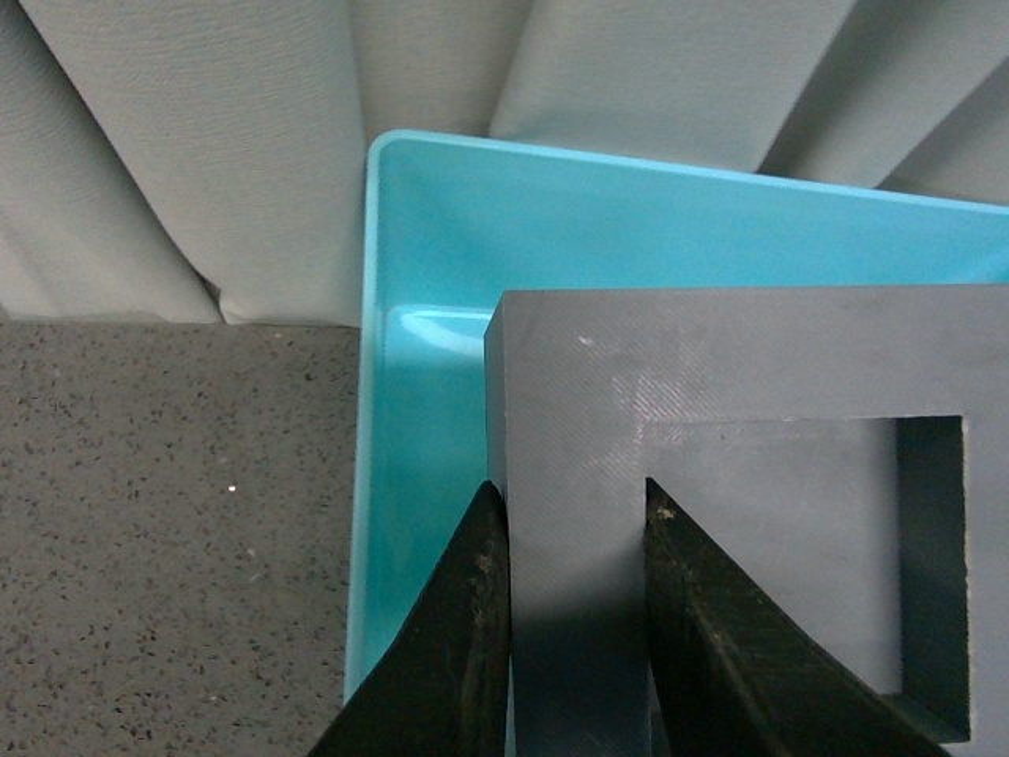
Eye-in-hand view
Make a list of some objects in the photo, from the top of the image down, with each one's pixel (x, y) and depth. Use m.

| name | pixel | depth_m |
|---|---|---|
| gray curtain | [161, 160] | 0.176 |
| turquoise plastic tray | [454, 224] | 0.254 |

